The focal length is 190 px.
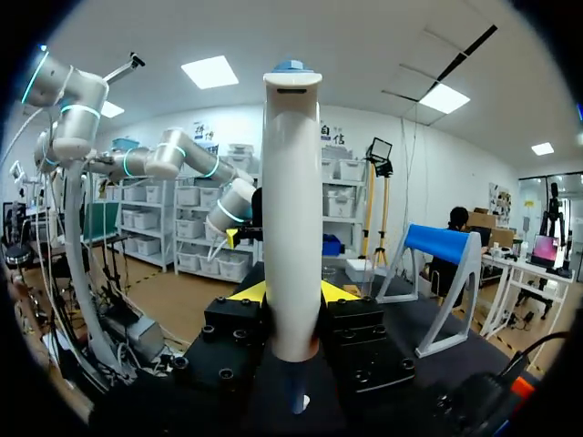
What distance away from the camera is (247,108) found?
8.601ft

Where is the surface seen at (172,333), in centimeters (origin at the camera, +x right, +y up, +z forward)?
(-96.6, -94.8, 105.9)

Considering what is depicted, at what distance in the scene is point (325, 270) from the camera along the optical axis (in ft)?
2.148

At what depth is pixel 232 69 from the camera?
173.4 centimetres

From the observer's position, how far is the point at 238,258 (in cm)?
227.3

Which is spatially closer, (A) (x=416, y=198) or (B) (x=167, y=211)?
(B) (x=167, y=211)

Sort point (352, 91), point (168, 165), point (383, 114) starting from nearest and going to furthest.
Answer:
point (168, 165), point (352, 91), point (383, 114)

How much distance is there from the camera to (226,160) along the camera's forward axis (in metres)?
2.181

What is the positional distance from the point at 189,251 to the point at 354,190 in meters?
2.339

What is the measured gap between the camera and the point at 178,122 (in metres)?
2.664

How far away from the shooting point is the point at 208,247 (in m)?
2.521

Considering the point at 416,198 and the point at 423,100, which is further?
the point at 416,198

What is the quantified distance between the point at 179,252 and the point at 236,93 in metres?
2.346

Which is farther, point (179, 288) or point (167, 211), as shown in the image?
point (167, 211)

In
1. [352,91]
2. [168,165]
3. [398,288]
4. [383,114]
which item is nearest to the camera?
[168,165]

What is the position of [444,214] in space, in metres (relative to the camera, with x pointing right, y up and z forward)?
(2.526, -0.020, 2.532)

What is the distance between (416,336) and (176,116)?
155.84 inches

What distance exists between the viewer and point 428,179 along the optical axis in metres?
2.533

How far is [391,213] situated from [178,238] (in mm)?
2967

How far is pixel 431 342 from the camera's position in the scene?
0.251 m

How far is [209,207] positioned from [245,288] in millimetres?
1822

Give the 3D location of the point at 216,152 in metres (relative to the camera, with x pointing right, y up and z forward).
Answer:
(-1.201, 0.923, 2.650)

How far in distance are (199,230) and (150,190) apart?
0.965 m
